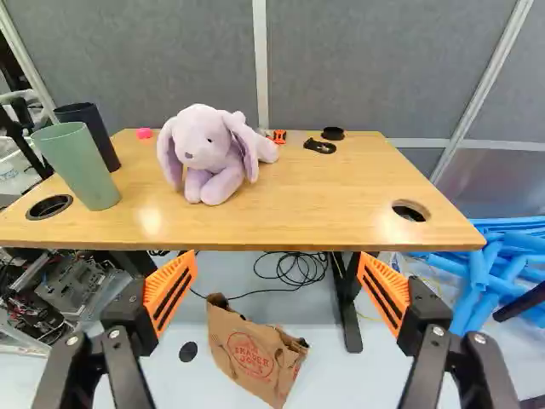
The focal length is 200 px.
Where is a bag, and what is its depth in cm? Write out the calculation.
Position in the image: (254, 356)
Edge pixels: (207, 334), (295, 377)
Apparent size = √((295 - 207)² + (377 - 334)²) = 98 px
True size ≈ 33.0 cm
Distance = focal length × true size / apparent size = 200 × 33.0 / 98 = 67.3 cm
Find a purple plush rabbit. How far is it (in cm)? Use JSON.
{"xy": [208, 152], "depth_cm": 38.5}
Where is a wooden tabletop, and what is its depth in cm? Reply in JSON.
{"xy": [306, 208], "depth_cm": 45.7}
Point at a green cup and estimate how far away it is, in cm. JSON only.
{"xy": [78, 166], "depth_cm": 36.9}
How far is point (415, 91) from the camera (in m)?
0.779
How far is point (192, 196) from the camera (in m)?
0.443
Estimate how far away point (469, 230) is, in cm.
40.8
